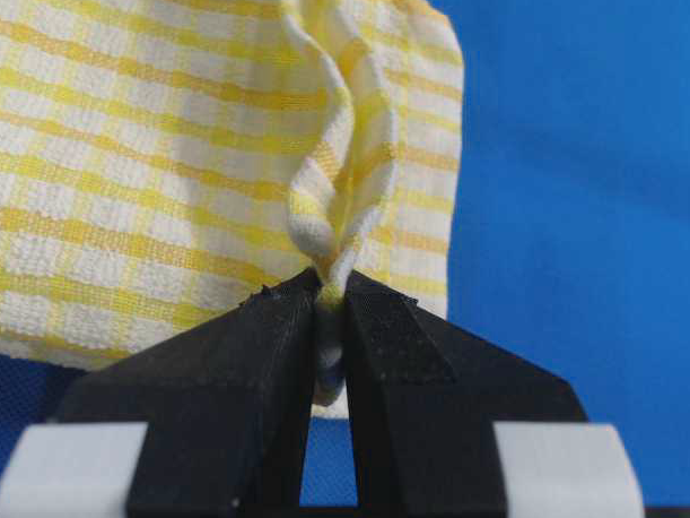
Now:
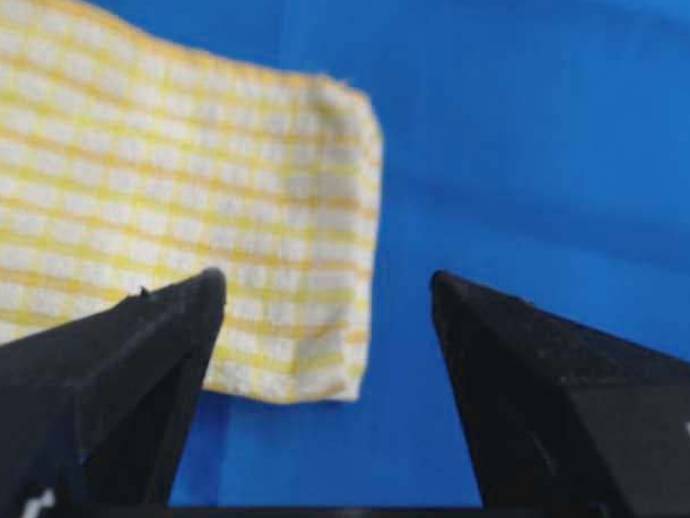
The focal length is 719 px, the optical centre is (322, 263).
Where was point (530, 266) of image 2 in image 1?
[647, 254]
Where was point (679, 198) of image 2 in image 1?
out of view
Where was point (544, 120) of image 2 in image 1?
[669, 62]
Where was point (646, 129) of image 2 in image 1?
out of view
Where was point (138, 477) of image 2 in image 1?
on the gripper
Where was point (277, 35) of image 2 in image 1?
out of view
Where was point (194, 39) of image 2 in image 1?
out of view
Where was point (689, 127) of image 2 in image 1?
out of view
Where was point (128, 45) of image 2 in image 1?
out of view
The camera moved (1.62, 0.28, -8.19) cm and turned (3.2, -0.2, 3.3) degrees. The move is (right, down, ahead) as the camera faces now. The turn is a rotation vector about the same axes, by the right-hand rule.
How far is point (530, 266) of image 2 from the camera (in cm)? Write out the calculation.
In image 1: (647, 254)
Lens distortion: small
Without the rotation = (647, 254) rotated by (-3.2, 0.2, -3.3) degrees = (650, 275)
Shift in x = 650 − 530 = 120 px
Pixels from centre = 650 − 322 = 328 px
Depth = (focal length × move right − pixels from centre × move ahead) ÷ shift = (719 × 1.62 − 328 × (-8.19)) ÷ 120 = (1164.78 − (-2686.32)) ÷ 120 = 3851.1 ÷ 120 = 32.1 cm
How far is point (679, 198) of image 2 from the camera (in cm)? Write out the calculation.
In image 1: out of view, so can't triangulate
Depth by eye ≈ 35.3 cm
